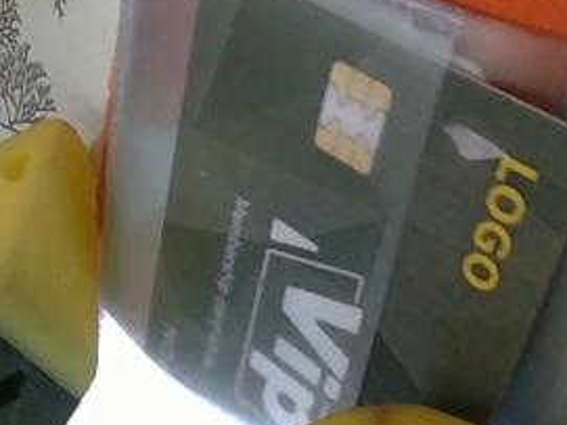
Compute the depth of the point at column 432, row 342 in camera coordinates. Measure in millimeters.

96 mm

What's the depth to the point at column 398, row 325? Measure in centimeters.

9.9 cm

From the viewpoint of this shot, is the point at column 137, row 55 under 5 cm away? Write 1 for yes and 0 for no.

0

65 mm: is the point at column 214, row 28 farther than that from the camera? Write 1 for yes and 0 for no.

1

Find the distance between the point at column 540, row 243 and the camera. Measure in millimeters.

83 mm

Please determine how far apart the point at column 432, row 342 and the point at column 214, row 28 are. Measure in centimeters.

4.8 cm

